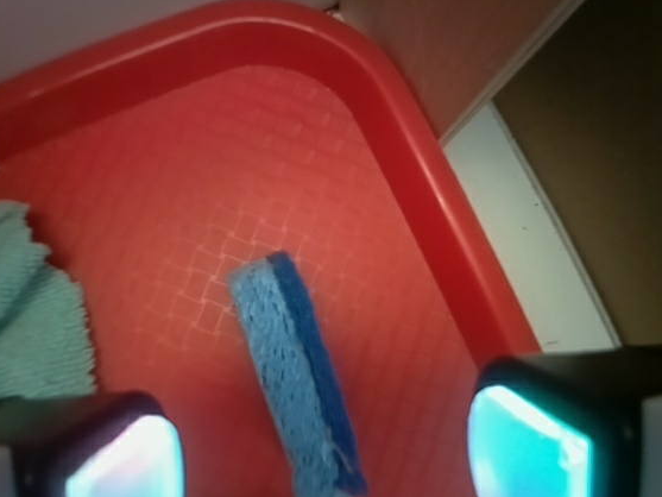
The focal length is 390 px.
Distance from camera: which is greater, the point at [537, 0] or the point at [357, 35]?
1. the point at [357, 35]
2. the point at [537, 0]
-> 1. the point at [357, 35]
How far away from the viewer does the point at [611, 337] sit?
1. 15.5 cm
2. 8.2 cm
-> 1. 15.5 cm
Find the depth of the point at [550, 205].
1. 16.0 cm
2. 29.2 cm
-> 1. 16.0 cm
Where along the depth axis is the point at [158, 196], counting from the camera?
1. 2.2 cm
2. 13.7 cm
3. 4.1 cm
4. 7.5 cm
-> 2. 13.7 cm
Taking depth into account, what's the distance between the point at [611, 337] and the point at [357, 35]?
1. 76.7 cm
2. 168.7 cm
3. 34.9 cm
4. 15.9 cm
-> 4. 15.9 cm
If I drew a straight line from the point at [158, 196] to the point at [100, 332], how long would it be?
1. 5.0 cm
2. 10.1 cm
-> 1. 5.0 cm
